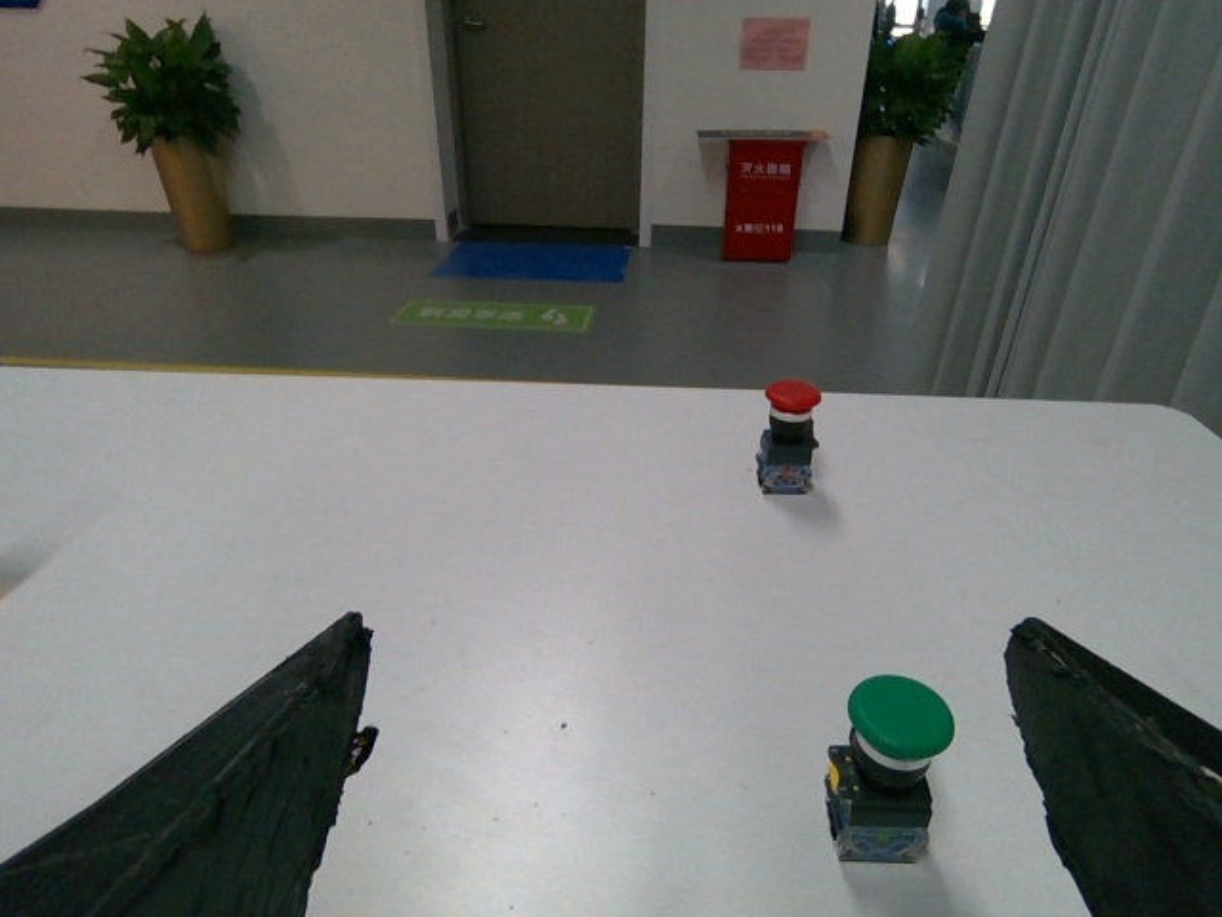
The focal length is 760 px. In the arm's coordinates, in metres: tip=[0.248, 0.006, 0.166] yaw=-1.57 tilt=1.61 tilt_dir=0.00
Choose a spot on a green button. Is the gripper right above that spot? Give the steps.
Green button: at (892, 767)
Spot straight below the gripper: below the picture
Gap right in the picture ≈ 0.086 m
Gap up in the picture ≈ 0.108 m
Picture right, in the arm's axes = (cos(yaw), sin(yaw)) = (cos(-1.57), sin(-1.57)) = (0.001, -1.000)
Picture up, in the arm's axes = (-sin(yaw), cos(yaw)) = (1.000, 0.001)
Move = gap right × picture right + gap up × picture up = 0.086 × (0.001, -1.000) + 0.108 × (1.000, 0.001) = (0.108, -0.086) m
Target = tip + move = (0.248, 0.006) + (0.108, -0.086) = (0.356, -0.080) m
Distance to move = √(0.108² + (-0.086)²) = 0.138 m
Lined up (within 0.02 m)? 0.138 ≥ 0.02, so no
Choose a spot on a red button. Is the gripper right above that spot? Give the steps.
Red button: at (787, 436)
Spot straight below the gripper: below the picture
Gap right in the picture ≈ 0.106 m
Gap up in the picture ≈ 0.389 m
Picture right, in the arm's axes = (cos(yaw), sin(yaw)) = (cos(-1.57), sin(-1.57)) = (0.001, -1.000)
Picture up, in the arm's axes = (-sin(yaw), cos(yaw)) = (1.000, 0.001)
Move = gap right × picture right + gap up × picture up = 0.106 × (0.001, -1.000) + 0.389 × (1.000, 0.001) = (0.389, -0.106) m
Target = tip + move = (0.248, 0.006) + (0.389, -0.106) = (0.637, -0.100) m
Distance to move = √(0.389² + (-0.106)²) = 0.403 m
Lined up (within 0.02 m)? 0.403 ≥ 0.02, so no
